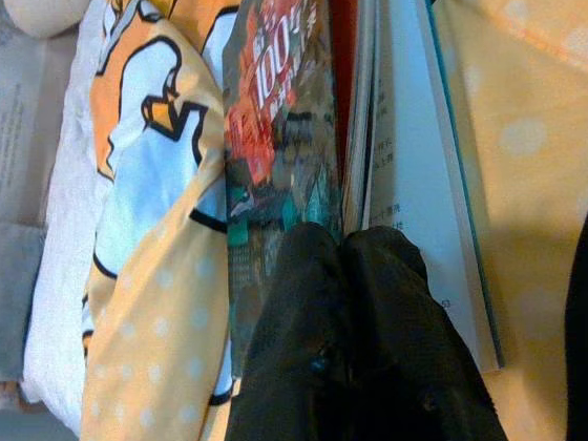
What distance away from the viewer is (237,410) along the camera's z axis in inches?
2.50

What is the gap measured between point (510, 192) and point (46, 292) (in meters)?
1.146

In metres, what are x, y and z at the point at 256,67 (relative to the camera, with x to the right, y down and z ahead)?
(-0.018, -0.075, 0.208)

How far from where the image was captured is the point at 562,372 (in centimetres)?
9.8

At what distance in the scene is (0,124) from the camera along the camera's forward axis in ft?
4.238

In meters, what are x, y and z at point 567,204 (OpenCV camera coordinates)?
(0.064, -0.004, 0.098)

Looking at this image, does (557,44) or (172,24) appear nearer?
(557,44)

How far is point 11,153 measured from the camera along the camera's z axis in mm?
1286

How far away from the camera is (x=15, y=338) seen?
113.5cm

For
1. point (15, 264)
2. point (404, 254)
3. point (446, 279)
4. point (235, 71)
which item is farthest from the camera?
point (15, 264)

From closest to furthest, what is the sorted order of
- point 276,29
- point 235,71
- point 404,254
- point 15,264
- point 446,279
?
1. point 404,254
2. point 446,279
3. point 276,29
4. point 235,71
5. point 15,264

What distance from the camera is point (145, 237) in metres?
0.267

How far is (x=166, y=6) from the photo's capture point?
0.391 metres

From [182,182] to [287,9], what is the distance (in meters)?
0.132

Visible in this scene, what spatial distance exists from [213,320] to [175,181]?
9.1cm

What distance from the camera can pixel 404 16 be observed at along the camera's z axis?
14.0 cm

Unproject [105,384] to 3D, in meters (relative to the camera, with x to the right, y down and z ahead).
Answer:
(-0.117, 0.102, 0.272)

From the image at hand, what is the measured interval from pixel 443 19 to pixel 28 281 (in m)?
1.282

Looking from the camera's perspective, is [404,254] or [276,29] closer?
[404,254]

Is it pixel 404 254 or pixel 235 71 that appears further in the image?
pixel 235 71

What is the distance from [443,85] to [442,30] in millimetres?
20

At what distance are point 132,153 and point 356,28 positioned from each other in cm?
19.6

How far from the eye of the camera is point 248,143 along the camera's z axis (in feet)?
0.705
